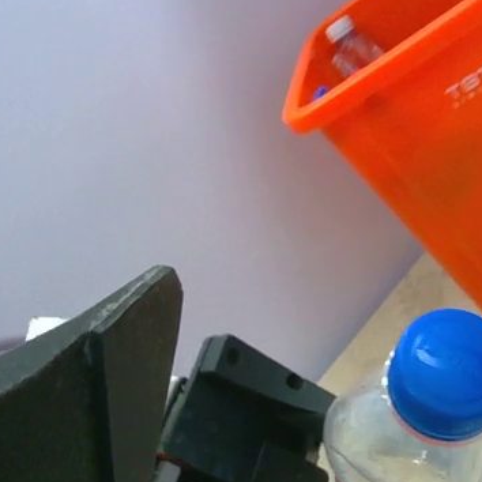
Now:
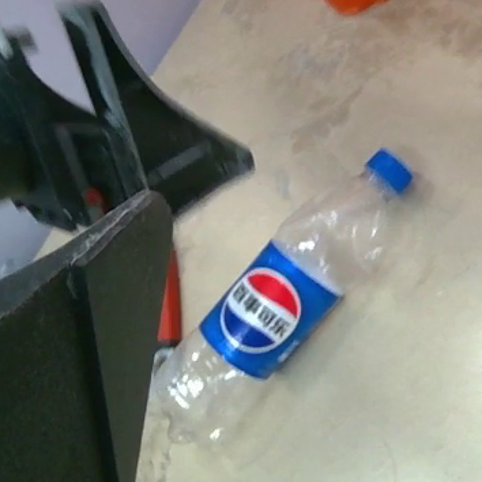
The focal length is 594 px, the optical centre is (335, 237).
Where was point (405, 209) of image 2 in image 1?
out of view
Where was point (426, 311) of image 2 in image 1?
out of view
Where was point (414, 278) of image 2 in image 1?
out of view
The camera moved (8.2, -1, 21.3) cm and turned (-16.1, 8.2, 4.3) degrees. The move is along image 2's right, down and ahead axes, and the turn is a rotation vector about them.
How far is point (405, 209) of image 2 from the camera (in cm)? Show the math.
Match in image 1: out of view, so can't triangulate
Depth by eye: about 41.4 cm
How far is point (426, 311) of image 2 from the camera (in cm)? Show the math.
Match in image 1: out of view, so can't triangulate
Depth by eye: about 37.2 cm
